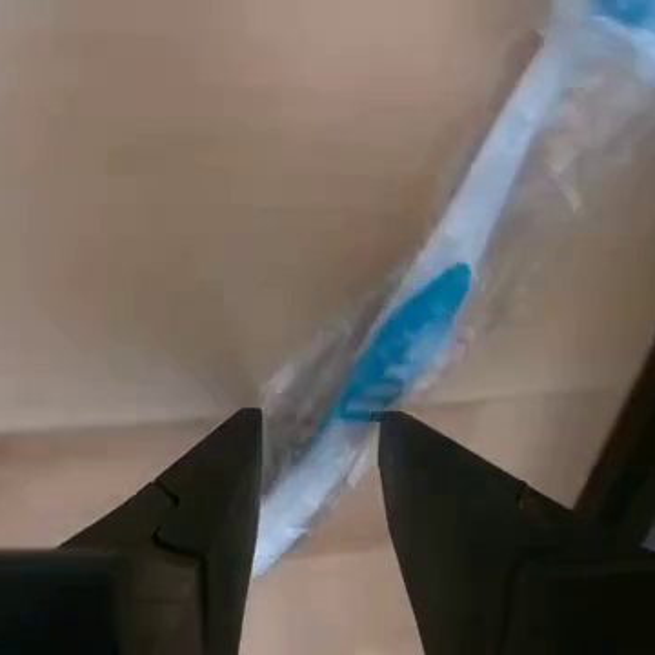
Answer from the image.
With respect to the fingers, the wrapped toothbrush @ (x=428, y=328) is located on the right.
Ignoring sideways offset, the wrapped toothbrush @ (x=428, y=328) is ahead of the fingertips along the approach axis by 7 millimetres.
